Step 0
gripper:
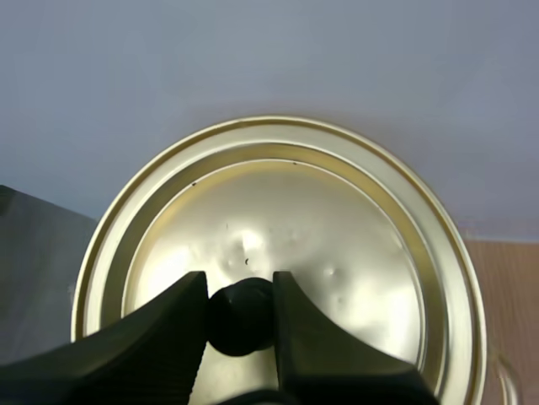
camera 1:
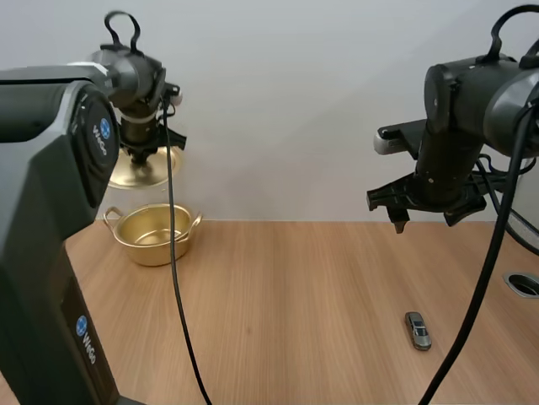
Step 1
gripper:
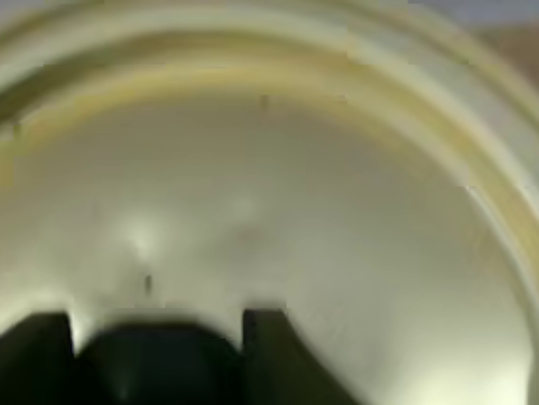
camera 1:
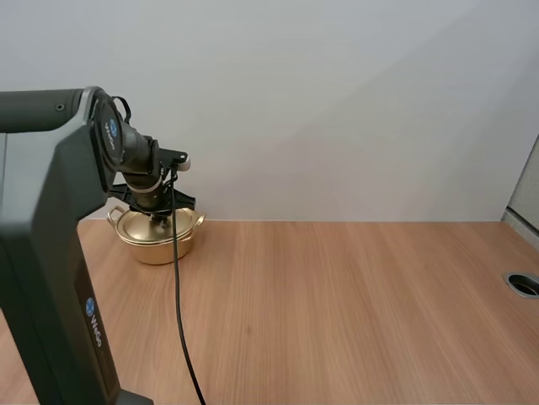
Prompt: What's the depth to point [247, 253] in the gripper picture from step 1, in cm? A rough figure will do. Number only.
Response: 15

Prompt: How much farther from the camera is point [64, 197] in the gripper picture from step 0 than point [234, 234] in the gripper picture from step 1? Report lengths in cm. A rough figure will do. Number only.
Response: 22

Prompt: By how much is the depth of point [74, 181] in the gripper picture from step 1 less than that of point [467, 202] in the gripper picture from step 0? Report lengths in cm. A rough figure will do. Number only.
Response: 8

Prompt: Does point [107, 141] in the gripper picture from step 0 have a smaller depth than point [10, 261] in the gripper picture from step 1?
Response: no

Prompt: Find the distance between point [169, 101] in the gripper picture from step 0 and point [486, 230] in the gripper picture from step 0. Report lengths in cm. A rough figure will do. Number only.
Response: 26

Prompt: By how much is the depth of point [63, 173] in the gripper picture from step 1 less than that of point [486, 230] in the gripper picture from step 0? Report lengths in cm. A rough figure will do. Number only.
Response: 12

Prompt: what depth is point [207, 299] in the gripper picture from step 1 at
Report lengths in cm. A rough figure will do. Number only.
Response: 14

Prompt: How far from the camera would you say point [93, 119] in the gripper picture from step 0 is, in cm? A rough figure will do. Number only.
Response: 19

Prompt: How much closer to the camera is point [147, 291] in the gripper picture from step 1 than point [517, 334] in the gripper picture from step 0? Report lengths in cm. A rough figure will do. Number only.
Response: 12

